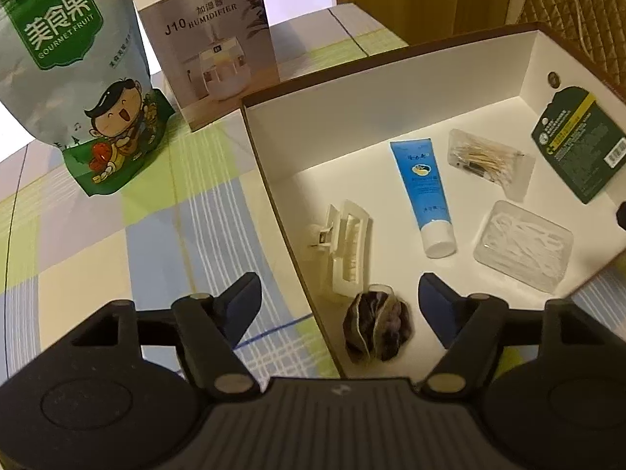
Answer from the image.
### Judging by the image, how wide do you think the blue tube is?
About 0.033 metres, judging by the image.

### Seen from the camera, which is farther off, the quilted chair or the checked tablecloth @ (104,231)?
That's the quilted chair.

